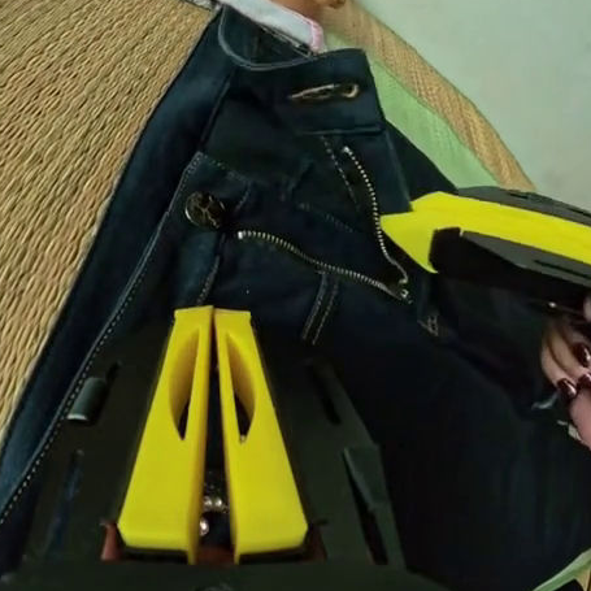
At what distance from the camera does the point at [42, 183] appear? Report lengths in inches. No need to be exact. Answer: I'd say 10 inches.
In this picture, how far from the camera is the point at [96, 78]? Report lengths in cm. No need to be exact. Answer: It's roughly 32 centimeters from the lens.
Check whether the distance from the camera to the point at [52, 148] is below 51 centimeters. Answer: yes
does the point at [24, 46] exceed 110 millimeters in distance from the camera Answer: yes
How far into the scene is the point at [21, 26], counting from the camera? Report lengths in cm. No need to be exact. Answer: I'd say 28 centimeters.
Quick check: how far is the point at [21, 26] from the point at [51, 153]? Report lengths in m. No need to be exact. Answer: Around 0.22 meters, point to point.
